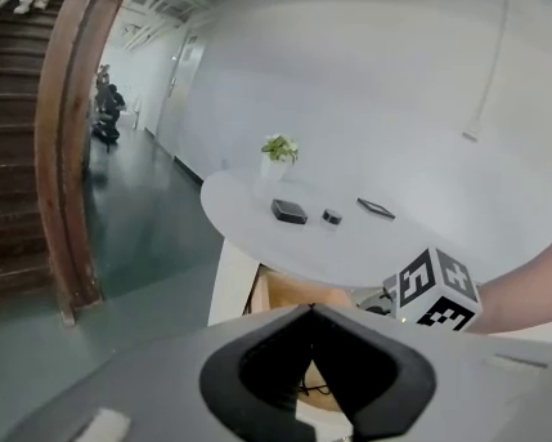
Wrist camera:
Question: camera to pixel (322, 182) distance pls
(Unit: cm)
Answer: 126.7 cm

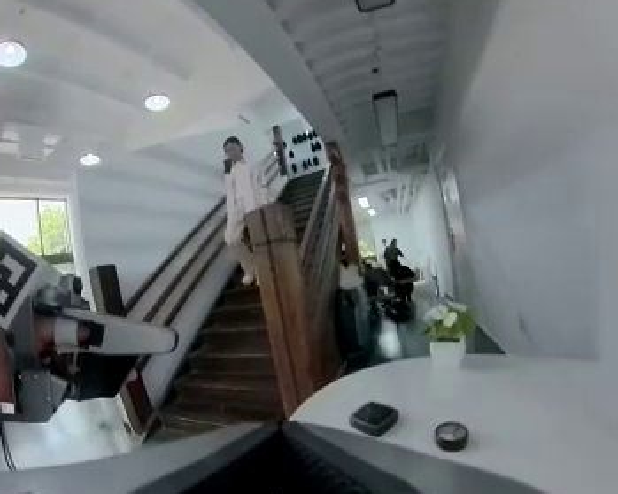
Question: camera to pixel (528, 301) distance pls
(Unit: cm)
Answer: 139.5 cm

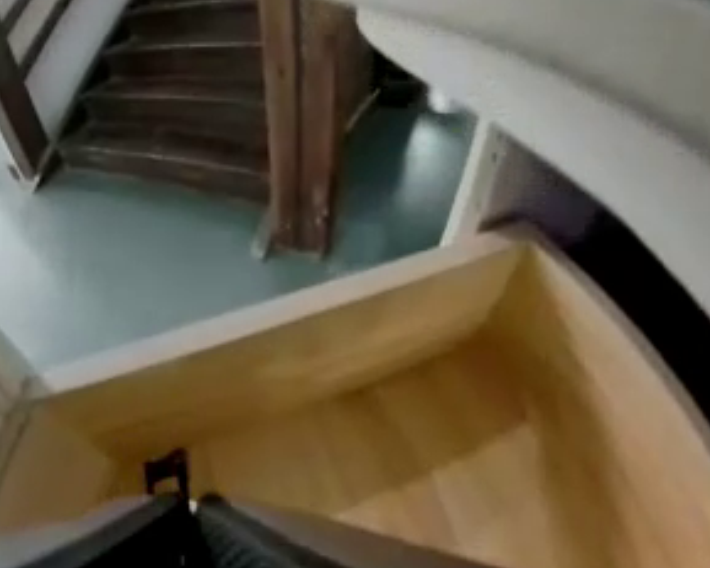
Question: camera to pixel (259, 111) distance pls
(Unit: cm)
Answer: 130.0 cm

